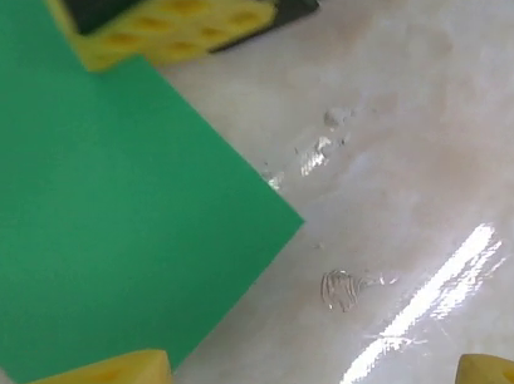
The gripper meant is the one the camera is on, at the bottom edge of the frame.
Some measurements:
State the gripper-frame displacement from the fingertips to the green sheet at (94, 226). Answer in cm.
6.3 centimeters to the left / 0.2 centimeters up / 5.3 centimeters forward

